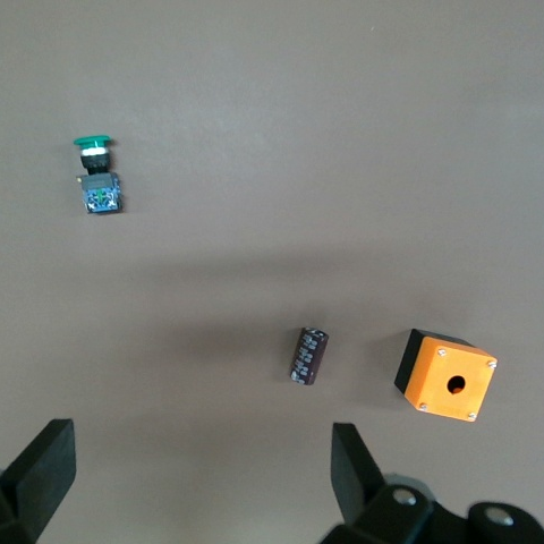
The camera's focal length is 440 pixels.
From the wrist camera's point of view, how high or low is the button at x=96, y=176 relative to the gripper's aim, in inches?

5.0 inches up

How deep is the button at x=96, y=176 relative to the fingertips, in the gripper's pointing direction, in inches?

12.2 inches

How far must the arm move sideways so the gripper is aligned with the button at x=96, y=176, in inches?

5.2 inches to the left

